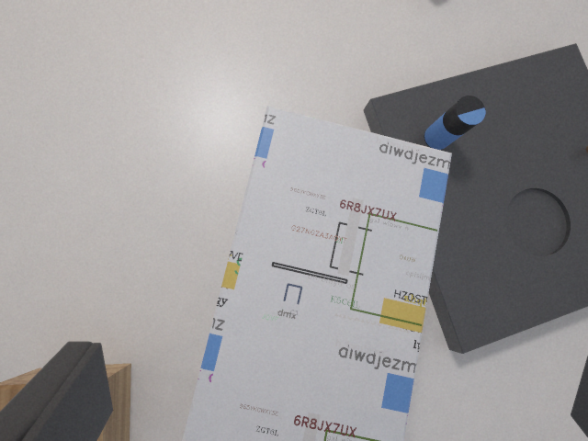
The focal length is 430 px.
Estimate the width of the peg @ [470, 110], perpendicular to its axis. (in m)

0.014 m

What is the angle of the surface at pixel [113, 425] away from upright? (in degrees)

0°

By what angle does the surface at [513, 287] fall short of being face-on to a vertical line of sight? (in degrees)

0°

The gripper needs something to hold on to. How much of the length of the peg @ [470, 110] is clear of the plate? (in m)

0.036 m

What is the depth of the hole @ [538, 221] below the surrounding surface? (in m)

0.003 m

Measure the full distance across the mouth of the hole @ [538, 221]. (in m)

0.037 m

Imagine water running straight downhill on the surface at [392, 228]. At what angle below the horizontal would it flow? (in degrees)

0°

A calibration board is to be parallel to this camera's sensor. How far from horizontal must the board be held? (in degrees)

11°

